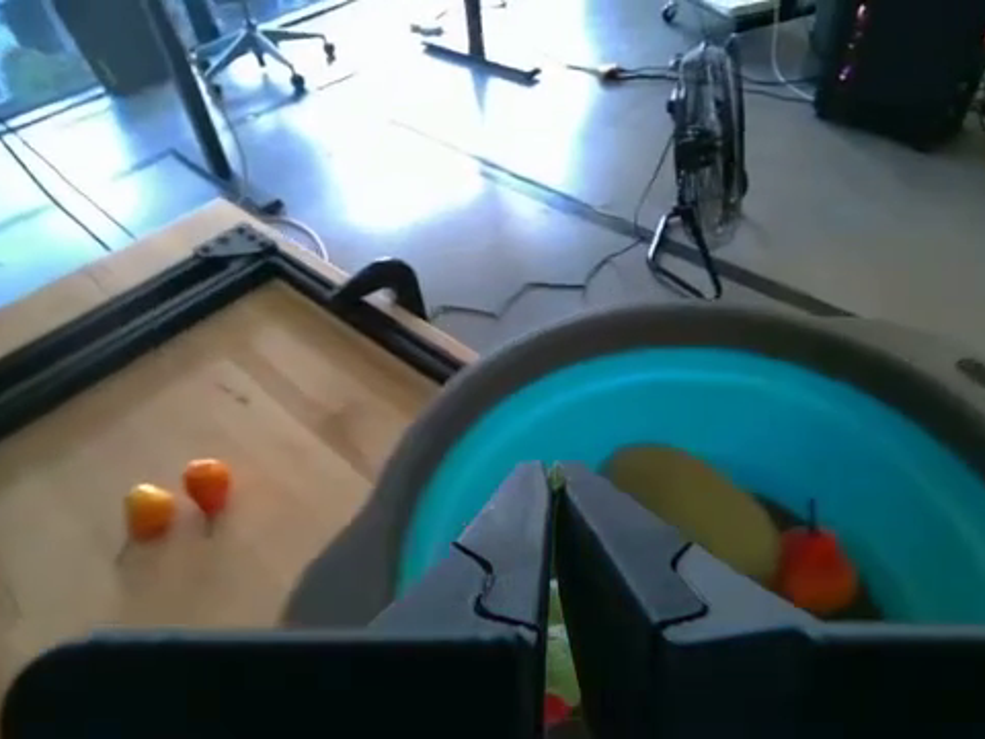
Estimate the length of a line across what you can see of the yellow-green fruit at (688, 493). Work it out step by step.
True size ~ 6.2 cm
Opposite edges: (624, 447), (777, 558)
Size in pixels = sqrt((777 - 624)**2 + (558 - 447)**2) = 189 px
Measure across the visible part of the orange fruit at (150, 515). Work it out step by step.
True size ~ 3.6 cm
Opposite edges: (150, 485), (150, 538)
Size in pixels = 538 - 485 = 53 px
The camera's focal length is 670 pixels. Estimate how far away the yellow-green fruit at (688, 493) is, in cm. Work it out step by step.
Depth = focal length * true size / size in pixels = 670 * 6.2 / 189 = 22.0 cm
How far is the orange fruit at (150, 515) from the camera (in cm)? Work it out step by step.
Depth = focal length * true size / size in pixels = 670 * 3.6 / 53 = 45.5 cm
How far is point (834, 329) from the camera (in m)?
0.230
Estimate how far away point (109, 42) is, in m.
3.020
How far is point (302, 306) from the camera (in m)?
0.613
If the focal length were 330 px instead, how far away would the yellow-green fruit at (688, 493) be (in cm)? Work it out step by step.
Depth = focal length * true size / size in pixels = 330 * 6.2 / 189 = 10.8 cm
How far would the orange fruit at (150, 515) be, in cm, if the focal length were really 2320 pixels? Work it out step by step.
Depth = focal length * true size / size in pixels = 2320 * 3.6 / 53 = 157.6 cm
